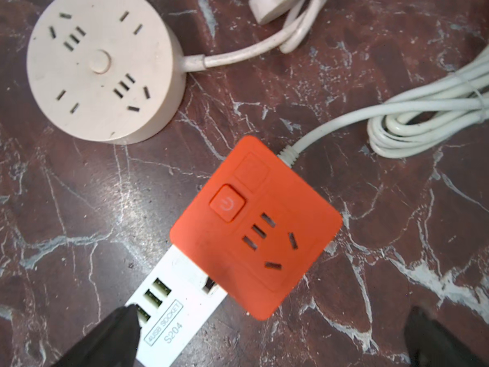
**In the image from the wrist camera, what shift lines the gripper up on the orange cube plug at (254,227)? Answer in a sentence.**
Slide 0.7 cm to the left and 0.6 cm up.

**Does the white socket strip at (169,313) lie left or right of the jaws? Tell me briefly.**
Hmm, left.

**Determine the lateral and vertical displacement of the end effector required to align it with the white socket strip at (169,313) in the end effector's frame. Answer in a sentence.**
Aligning the claw with the white socket strip at (169,313) in gripper coordinates takes 6.8 cm to the left and 8.2 cm down.

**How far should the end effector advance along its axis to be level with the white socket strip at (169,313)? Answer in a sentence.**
The white socket strip at (169,313) is 6.3 cm ahead.

